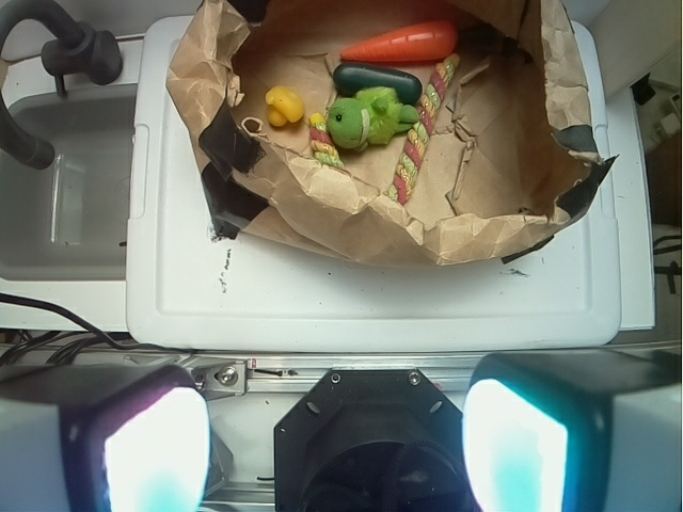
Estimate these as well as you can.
Measured from the camera, the point at column 259, row 300 is 27.7 cm away.
The photo places the point at column 565, row 34 at a depth of 19.4 cm.
The point at column 448, row 190 has a depth from the camera of 27.1 cm.
